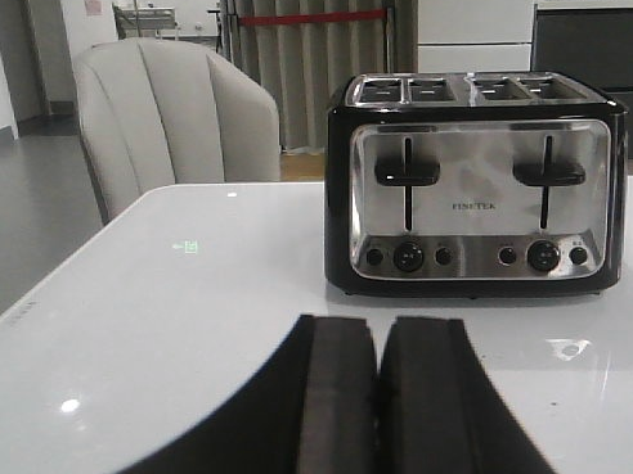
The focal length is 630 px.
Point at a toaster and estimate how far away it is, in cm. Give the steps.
Pixel: (476, 183)
Edges: (326, 184), (624, 184)
Size in the image = 624 - 326 = 298 px
Physical size: about 24.9 cm
Depth = focal length * physical size / size in the image = 630 * 24.9 / 298 = 52.6 cm
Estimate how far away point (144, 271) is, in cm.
64.7
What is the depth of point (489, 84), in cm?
65.1
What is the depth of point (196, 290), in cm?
60.0
